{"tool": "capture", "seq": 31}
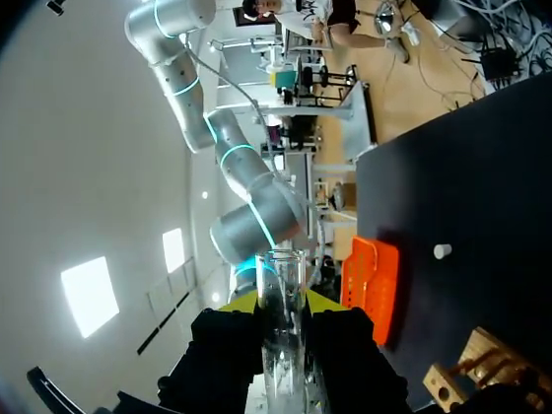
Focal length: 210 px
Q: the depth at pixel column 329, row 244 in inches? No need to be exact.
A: around 145in
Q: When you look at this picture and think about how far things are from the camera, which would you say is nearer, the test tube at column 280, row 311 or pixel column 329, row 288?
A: the test tube at column 280, row 311
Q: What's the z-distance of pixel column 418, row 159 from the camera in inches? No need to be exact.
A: around 12in
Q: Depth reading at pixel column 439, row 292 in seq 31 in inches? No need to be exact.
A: around 10in
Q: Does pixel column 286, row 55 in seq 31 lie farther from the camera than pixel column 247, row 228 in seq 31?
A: yes
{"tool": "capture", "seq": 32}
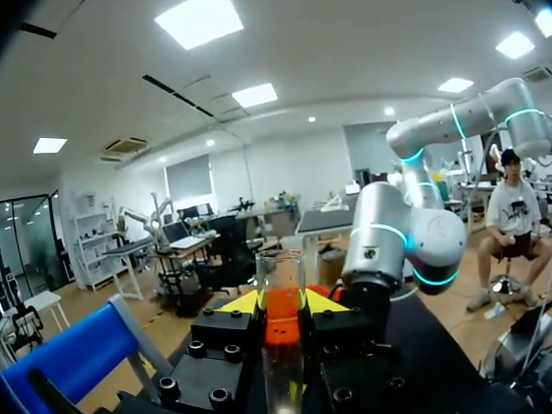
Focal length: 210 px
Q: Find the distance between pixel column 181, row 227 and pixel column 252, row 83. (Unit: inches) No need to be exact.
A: around 82in
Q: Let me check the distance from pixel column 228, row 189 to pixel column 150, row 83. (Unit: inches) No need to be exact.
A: around 149in
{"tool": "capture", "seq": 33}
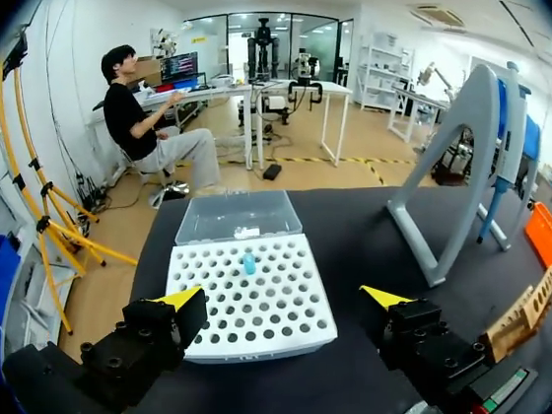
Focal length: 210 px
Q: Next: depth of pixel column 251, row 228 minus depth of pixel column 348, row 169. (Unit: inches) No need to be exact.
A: around -64in
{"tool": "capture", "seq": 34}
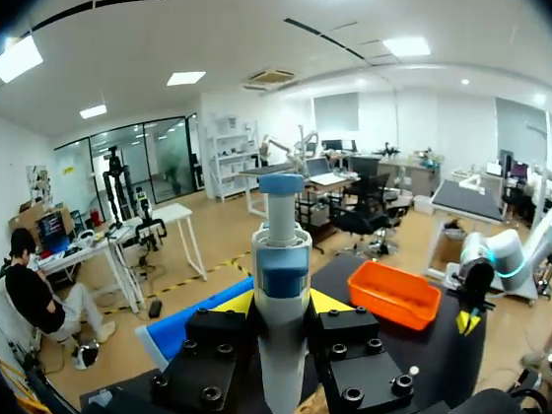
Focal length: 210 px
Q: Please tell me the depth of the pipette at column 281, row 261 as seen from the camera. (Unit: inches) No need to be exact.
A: around 3in
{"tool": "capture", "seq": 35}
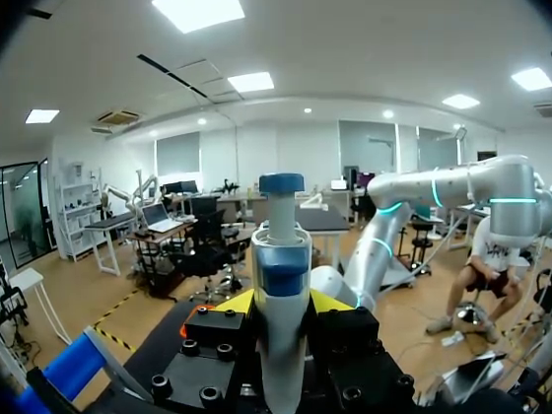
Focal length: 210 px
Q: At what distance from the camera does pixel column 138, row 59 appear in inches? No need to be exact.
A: around 57in
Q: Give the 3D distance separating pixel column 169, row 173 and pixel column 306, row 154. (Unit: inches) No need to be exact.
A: around 156in
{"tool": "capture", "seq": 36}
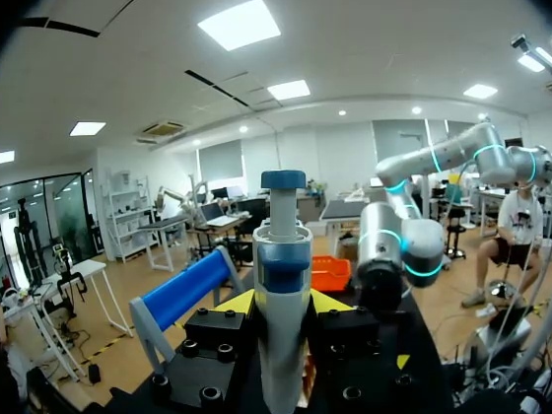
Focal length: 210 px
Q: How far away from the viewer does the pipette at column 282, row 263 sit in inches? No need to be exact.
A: around 3in
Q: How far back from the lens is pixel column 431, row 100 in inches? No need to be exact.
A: around 115in
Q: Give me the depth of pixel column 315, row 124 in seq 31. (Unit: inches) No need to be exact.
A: around 173in
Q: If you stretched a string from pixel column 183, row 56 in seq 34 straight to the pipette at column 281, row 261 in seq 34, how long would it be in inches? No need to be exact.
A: around 124in
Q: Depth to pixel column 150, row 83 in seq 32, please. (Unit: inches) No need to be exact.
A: around 69in
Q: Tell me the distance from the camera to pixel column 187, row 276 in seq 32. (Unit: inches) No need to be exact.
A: around 93in
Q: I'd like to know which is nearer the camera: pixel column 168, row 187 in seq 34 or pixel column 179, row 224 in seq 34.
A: pixel column 179, row 224 in seq 34
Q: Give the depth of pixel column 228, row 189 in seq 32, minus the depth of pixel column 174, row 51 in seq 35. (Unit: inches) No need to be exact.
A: 152in
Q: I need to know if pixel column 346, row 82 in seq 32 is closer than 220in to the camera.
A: yes
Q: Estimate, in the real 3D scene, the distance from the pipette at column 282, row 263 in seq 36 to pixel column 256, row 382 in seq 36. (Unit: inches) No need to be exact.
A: around 18in
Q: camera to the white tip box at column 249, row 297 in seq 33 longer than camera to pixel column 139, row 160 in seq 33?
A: no
